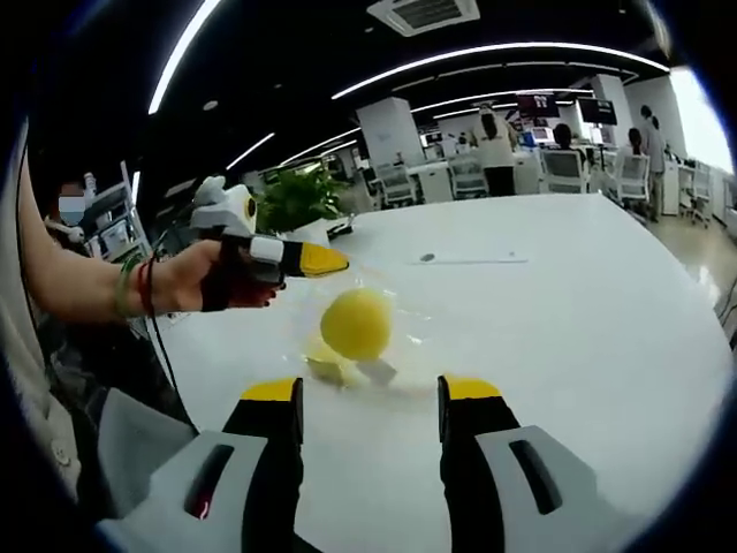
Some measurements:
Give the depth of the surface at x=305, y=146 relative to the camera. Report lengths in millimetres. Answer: 5357 mm or so.
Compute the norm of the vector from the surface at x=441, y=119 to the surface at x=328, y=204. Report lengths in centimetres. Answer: I'd say 613.1 cm.
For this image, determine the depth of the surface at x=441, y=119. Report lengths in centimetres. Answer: Somewhere near 522.8 cm.
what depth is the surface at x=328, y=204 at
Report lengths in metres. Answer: It's roughly 0.804 m from the lens.
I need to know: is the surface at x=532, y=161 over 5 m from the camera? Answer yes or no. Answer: No
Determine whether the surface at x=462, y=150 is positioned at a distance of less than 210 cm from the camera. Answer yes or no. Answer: No
